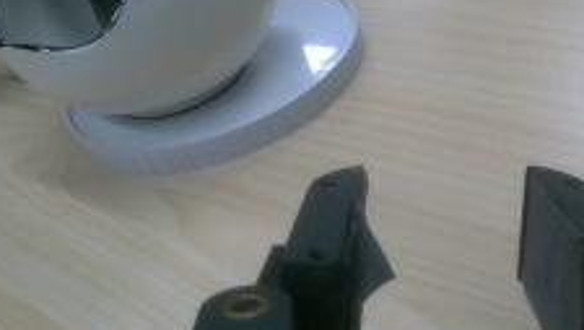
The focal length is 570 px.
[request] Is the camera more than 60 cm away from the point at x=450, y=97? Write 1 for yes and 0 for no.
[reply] 0
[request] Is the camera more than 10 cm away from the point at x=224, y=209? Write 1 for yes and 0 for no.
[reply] 1
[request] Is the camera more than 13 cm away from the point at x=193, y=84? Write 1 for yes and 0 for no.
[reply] 1
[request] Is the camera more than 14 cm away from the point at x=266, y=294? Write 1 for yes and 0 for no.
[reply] 0
